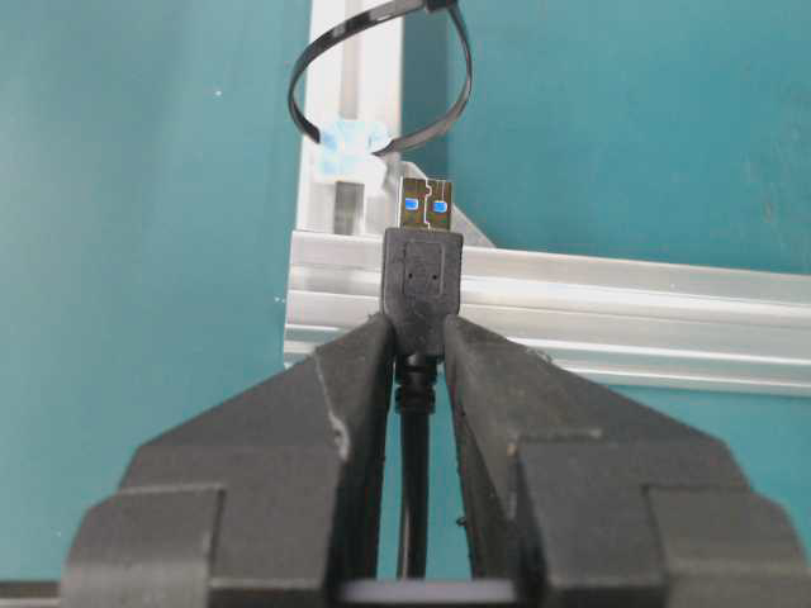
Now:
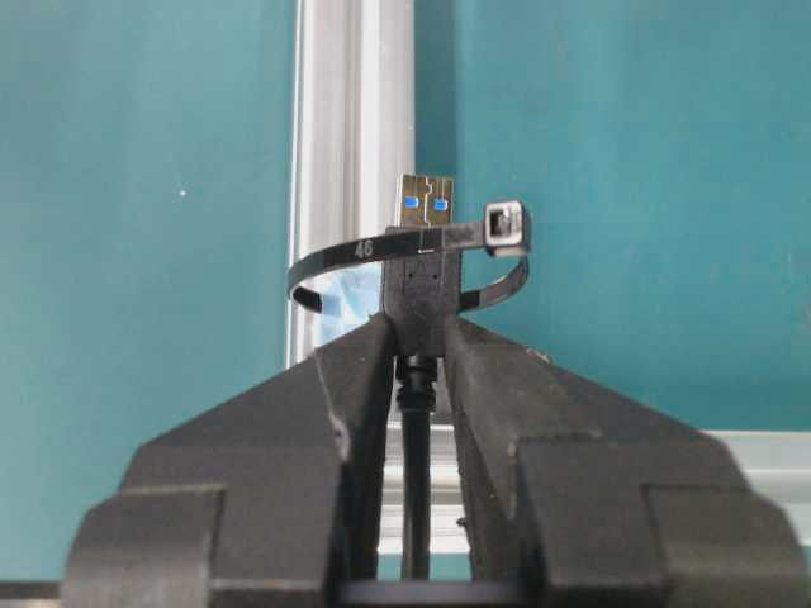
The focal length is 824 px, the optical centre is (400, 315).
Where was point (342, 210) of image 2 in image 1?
[344, 86]
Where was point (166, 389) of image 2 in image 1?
[197, 234]
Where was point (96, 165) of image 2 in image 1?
[151, 69]
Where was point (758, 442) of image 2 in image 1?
[703, 275]
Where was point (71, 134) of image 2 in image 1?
[132, 48]
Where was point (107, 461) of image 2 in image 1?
[145, 285]
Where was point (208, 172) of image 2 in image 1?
[240, 78]
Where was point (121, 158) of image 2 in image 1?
[170, 66]
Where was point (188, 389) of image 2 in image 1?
[215, 235]
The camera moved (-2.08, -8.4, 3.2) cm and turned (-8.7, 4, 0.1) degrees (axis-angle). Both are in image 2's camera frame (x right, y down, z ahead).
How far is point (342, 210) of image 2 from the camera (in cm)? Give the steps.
Match in image 1: (344, 86)
Lens distortion: small
Corrected for the turn = (344, 86) rotated by (8.7, -4, -0.1) degrees = (280, -58)
Shift in y = -58 - 210 = -268 px
Pixels from centre = -58 - 315 = -373 px
Depth = (focal length * move down - pixels from centre * move ahead) / shift = (824 * (-8.4) - (-373) * 3.2) / (-268) = (-6921.6 - (-1193.6)) / (-268) = -5728 / (-268) = 21.4 cm
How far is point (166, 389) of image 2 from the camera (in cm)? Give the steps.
Match in image 1: (197, 234)
Lens distortion: small
Corrected for the turn = (197, 234) rotated by (8.7, -4, -0.1) degrees = (128, 102)
Shift in y = 102 - 389 = -287 px
Pixels from centre = 102 - 315 = -213 px
Depth = (focal length * move down - pixels from centre * move ahead) / shift = (824 * (-8.4) - (-213) * 3.2) / (-287) = (-6921.6 - (-681.6)) / (-287) = -6240 / (-287) = 21.7 cm
